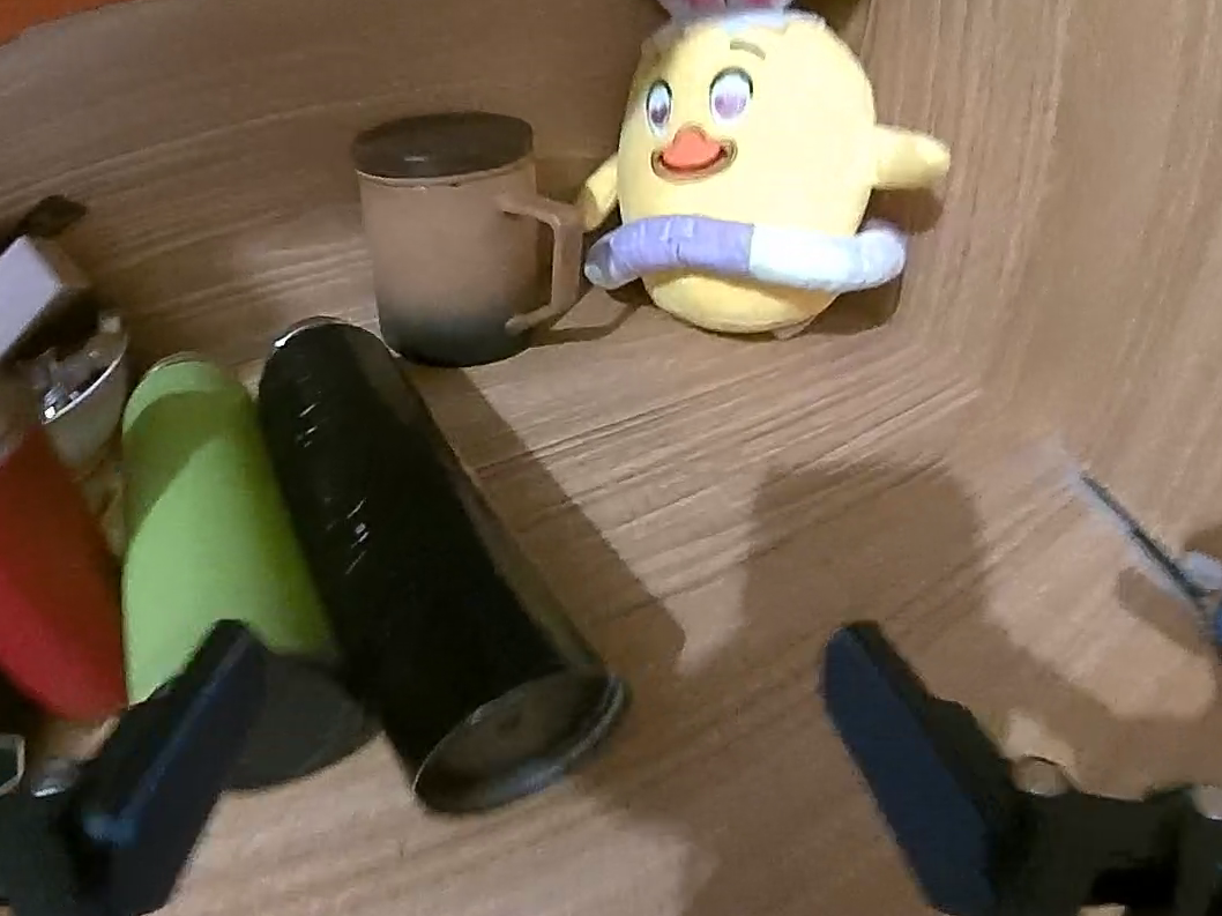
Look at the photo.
Query: With image x growing to the right, if the target is the yellow plush chick and the gripper is at the green bottle at pixel column 203, row 518, is the error (target x minus gripper x) positive or negative?
Result: positive
Query: Which way do you tap the yellow plush chick, left or right in this view, to open the gap between it and the black bottle at pixel column 419, row 552?
Result: right
Query: With y growing downward, would a filter keeping objects whose y is greater than the y of the green bottle at pixel column 203, row 518 keep the tan mug?
Result: no
Query: Suppose the photo is turned upside down. Does the yellow plush chick end up nearer the bottom than the black bottle at pixel column 419, row 552?
Result: yes
Query: If you counted objects on each side of the photo's vertical midline, which side's count, left or right, would include the black bottle at pixel column 419, row 552?
Result: left
Query: To separate the green bottle at pixel column 203, row 518 from the tan mug by inserting the gripper between them, on which side of the green bottle at pixel column 203, row 518 does it enter in the image, right or left?
Result: right
